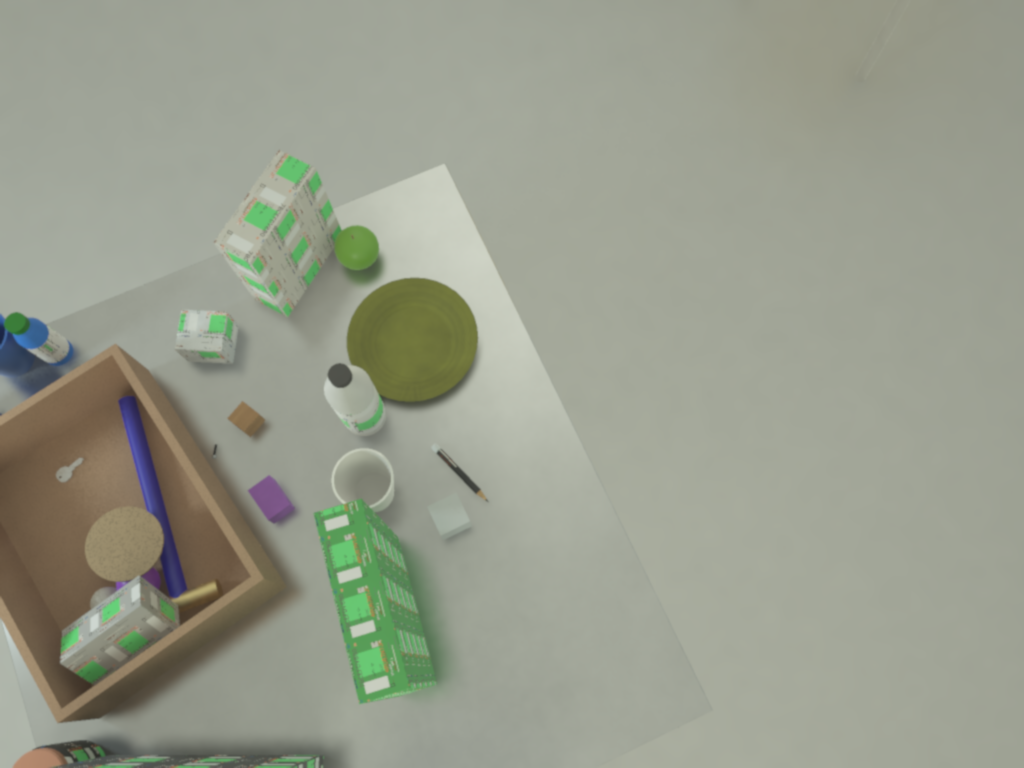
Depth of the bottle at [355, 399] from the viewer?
1.23 metres
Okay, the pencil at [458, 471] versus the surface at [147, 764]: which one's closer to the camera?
the surface at [147, 764]
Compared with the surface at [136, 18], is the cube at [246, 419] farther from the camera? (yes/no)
no
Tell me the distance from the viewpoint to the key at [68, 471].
1.36 metres
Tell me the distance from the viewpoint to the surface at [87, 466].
1.36 metres
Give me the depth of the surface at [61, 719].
1.15 metres
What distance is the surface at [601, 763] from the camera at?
1.24 metres
